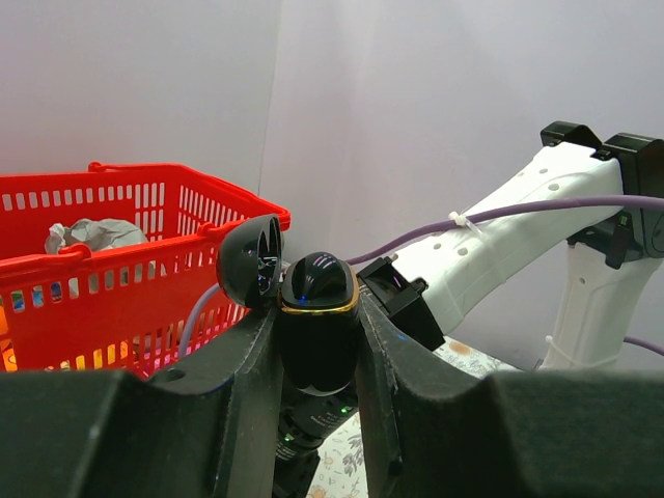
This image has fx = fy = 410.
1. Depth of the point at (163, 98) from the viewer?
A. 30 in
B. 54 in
A. 30 in
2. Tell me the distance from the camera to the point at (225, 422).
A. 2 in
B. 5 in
A. 2 in
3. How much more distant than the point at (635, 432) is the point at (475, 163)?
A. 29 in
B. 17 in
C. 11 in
A. 29 in
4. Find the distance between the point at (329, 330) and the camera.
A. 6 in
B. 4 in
B. 4 in
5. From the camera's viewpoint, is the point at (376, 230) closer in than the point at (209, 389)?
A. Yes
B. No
B. No
